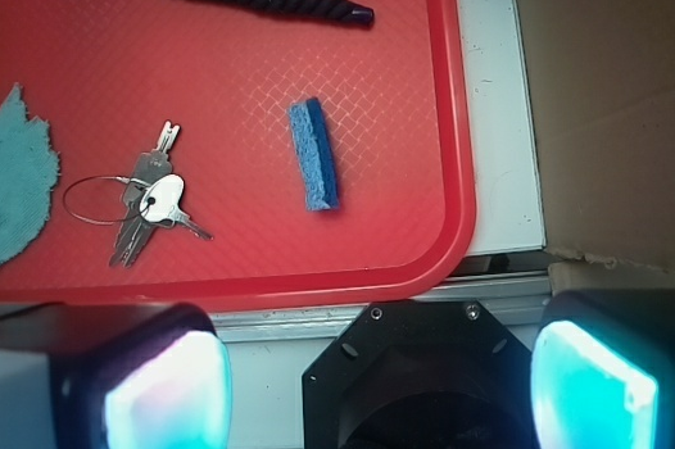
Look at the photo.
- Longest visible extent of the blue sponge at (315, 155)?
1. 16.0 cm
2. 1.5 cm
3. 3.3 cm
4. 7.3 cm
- 4. 7.3 cm
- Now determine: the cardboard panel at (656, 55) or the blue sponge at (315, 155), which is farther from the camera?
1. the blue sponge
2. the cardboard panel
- 1. the blue sponge
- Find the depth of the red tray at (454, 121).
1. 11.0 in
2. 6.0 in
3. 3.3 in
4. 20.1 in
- 1. 11.0 in
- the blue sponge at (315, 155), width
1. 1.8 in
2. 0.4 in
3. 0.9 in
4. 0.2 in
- 3. 0.9 in
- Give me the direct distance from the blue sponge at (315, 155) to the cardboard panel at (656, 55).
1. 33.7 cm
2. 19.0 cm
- 2. 19.0 cm
